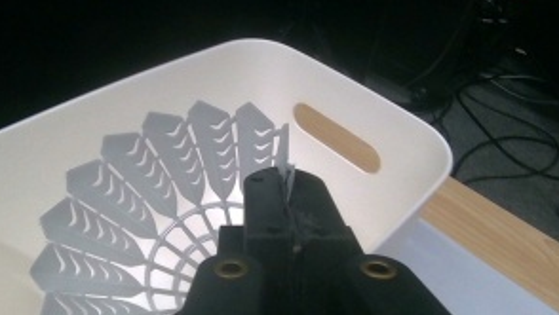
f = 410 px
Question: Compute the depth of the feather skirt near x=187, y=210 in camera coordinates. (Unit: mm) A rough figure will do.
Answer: not found

Question: Checking: how far is point x=35, y=4 from my camera right now, in mm? A rough figure will do.
Answer: 957mm

Question: Where in the image can you see the bin?
Answer: x=396, y=133

